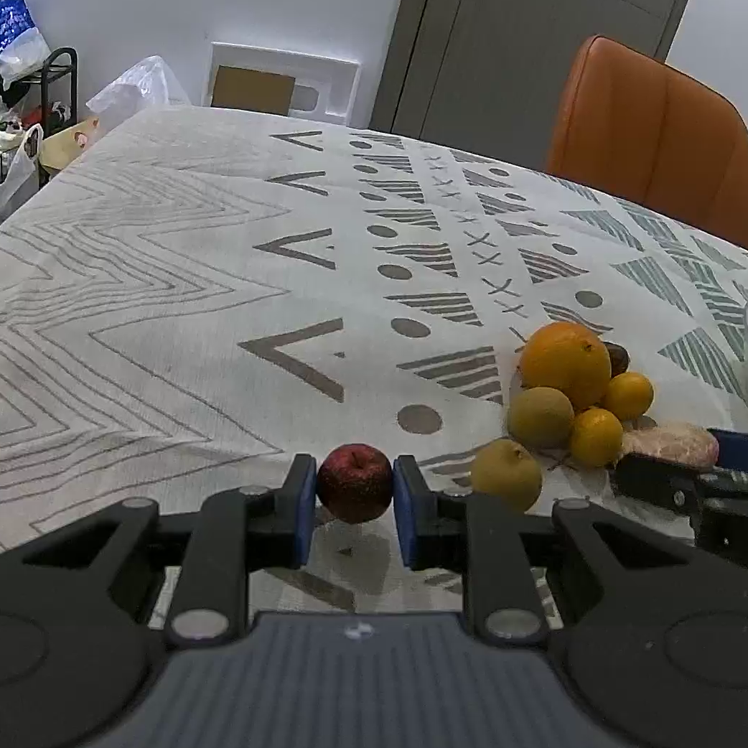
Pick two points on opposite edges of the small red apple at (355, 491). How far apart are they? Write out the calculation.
Actual size ~ 2.2 cm
Endpoints: (355, 443), (355, 524)
Size in the image = 524 - 443 = 81 px
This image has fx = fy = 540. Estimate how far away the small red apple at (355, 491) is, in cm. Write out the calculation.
Distance from the camera = focal length * actual size / size in the image = 540 * 2.2 / 81 = 14.7 cm
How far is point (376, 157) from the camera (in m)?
0.410
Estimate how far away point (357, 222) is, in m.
0.320
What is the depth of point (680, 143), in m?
0.712
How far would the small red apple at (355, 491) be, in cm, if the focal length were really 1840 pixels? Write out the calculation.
Distance from the camera = focal length * actual size / size in the image = 1840 * 2.2 / 81 = 50.0 cm
